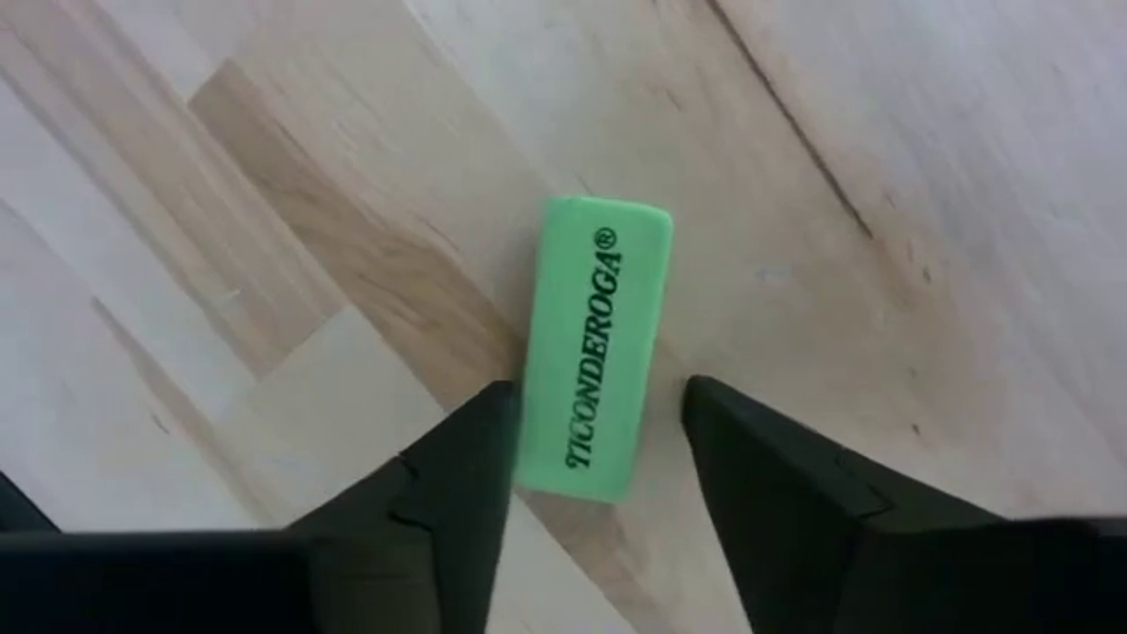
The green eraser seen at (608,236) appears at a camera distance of 0.094 metres.
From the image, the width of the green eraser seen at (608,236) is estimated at 0.021 metres.
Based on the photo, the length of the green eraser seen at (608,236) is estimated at 0.053 metres.
